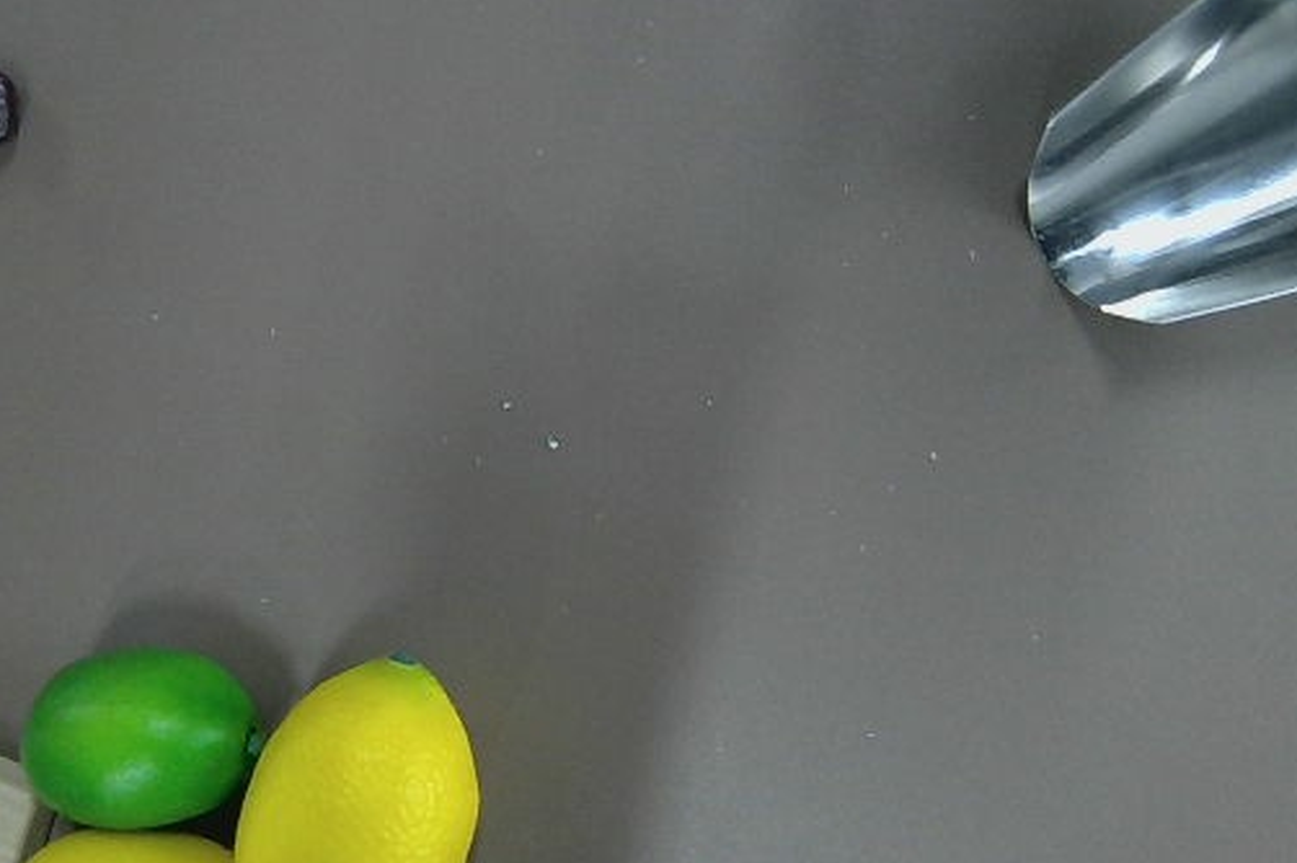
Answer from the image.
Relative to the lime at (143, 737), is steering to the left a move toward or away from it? toward
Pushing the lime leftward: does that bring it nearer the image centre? no
